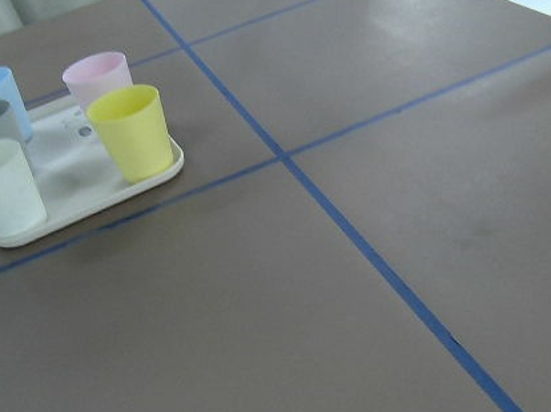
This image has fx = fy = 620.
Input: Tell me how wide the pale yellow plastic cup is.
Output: roughly 0.066 m
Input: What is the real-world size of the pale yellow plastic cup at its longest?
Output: roughly 0.099 m
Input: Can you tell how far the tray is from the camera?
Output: roughly 0.699 m
